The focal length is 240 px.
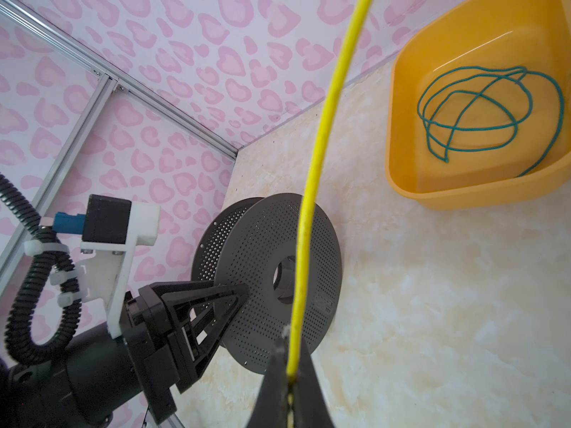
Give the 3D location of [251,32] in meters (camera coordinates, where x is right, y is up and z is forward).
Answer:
(-0.070, 0.354, 0.504)

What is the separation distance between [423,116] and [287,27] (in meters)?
0.32

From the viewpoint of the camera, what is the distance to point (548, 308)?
7.91 inches

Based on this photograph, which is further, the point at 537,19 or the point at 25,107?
the point at 25,107

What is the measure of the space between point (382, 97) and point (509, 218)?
280 millimetres

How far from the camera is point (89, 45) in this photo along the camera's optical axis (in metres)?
0.62

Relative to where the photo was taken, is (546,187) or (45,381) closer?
(45,381)

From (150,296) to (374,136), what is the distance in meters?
0.39

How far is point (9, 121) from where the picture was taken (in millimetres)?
548

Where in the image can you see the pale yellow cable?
[318, 148]

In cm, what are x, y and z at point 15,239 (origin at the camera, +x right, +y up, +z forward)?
(-56.9, -5.0, 51.2)

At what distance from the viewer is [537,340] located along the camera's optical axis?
19.9 centimetres

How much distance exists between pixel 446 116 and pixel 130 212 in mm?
385

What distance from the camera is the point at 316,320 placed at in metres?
0.31

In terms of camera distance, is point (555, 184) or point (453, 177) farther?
point (453, 177)

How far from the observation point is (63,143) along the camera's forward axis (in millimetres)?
605

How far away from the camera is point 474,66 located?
300 mm

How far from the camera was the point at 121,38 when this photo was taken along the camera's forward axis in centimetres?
58.7
